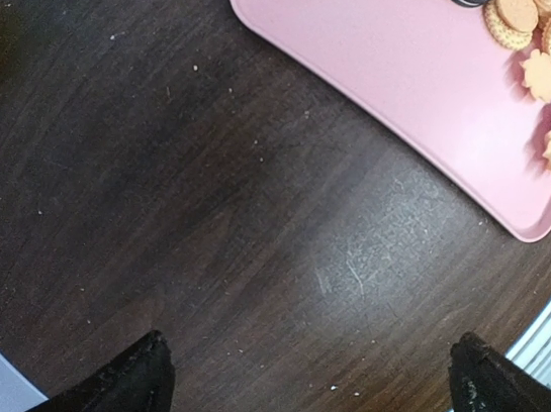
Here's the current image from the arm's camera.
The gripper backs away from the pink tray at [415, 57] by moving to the left.
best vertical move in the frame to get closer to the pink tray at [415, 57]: up
